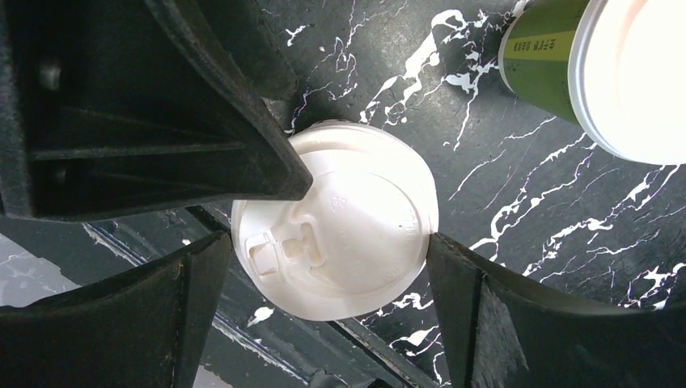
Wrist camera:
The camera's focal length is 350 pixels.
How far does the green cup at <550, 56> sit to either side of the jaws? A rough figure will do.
Right 4 inches
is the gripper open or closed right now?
open, around the white lid
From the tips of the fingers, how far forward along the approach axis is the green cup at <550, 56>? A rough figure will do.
3 inches
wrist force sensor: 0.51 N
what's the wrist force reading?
0.51 N
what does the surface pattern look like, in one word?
marble
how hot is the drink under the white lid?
can't tell from a photo
